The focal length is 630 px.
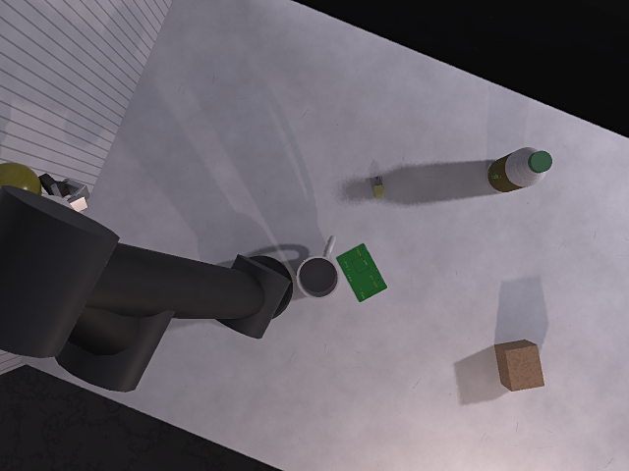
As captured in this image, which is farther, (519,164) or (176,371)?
(176,371)

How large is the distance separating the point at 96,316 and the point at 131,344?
0.096 meters

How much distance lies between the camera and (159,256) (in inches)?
22.25

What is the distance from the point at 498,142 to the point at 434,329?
13.13 inches

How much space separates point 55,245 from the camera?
0.392m

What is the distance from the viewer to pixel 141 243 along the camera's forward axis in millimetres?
1055

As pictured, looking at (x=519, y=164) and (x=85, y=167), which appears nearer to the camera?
(x=519, y=164)

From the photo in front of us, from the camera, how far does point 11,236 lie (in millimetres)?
387

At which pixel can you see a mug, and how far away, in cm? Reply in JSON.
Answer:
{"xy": [318, 274], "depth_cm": 105.0}

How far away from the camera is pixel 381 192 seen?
1.043 m

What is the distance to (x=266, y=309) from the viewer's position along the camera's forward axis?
0.840 meters

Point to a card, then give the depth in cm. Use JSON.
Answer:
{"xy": [362, 273], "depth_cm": 105.3}

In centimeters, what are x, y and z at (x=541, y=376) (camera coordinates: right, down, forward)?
(35.9, 22.4, 99.2)

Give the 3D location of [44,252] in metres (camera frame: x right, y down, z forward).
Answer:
(-0.168, 0.011, 0.390)

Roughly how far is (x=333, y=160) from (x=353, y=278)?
0.662 ft

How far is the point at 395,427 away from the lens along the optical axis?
1.049 m

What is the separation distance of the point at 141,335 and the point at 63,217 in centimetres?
18.9

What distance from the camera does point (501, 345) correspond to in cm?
103.1
